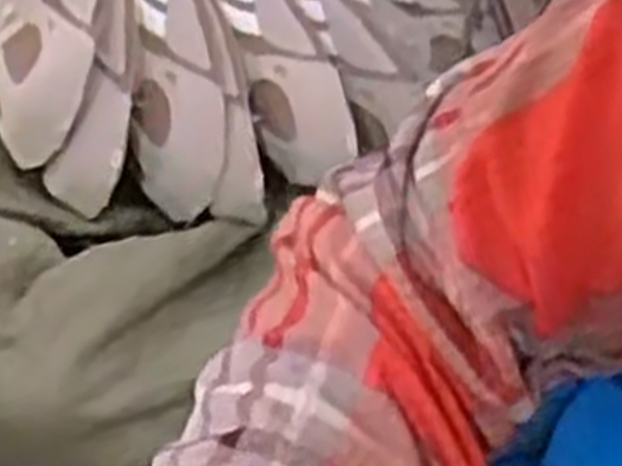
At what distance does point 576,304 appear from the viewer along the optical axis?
0.32 m

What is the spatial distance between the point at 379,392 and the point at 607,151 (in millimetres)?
80

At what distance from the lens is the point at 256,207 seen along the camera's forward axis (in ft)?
2.89

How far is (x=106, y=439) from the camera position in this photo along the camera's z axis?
803 mm

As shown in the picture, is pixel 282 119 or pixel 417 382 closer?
pixel 417 382

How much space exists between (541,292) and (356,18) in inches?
25.48

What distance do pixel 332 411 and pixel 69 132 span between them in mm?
538

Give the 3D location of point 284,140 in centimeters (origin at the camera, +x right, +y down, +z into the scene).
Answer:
(-1.7, -5.9, 86.7)

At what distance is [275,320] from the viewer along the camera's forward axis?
34.3 cm

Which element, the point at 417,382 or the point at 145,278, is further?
the point at 145,278

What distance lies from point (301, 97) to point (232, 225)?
95 mm

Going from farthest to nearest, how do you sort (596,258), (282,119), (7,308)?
(282,119)
(7,308)
(596,258)

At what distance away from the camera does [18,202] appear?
83.9 cm

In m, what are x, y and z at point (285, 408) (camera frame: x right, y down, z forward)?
(-0.006, 0.041, 0.322)

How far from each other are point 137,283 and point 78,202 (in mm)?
66

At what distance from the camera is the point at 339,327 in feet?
1.08

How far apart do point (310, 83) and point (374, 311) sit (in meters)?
0.56

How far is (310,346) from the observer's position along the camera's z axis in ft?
1.08

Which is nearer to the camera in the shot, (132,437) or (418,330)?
(418,330)

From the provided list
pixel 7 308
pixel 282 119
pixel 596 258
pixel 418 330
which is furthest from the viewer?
pixel 282 119

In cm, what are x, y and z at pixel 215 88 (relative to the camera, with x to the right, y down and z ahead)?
(-6.2, -9.3, 86.8)

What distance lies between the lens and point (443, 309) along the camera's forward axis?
0.33m

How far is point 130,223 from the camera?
0.87 m
